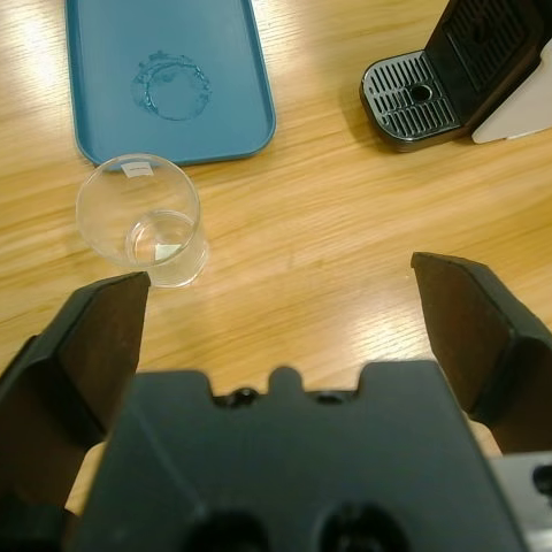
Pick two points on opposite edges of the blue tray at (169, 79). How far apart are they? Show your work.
Physical size ≈ 17.2 cm
Opposite edges: (71, 82), (267, 82)
Size in pixels = 267 − 71 = 196 px
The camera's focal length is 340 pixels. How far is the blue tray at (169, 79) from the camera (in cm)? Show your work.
Depth = focal length × physical size ÷ size in pixels = 340 × 17.2 ÷ 196 = 29.8 cm
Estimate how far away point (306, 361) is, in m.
0.282
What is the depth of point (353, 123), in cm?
32.3
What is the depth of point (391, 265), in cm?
30.3
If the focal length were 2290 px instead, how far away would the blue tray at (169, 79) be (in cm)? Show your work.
Depth = focal length × physical size ÷ size in pixels = 2290 × 17.2 ÷ 196 = 201.0 cm
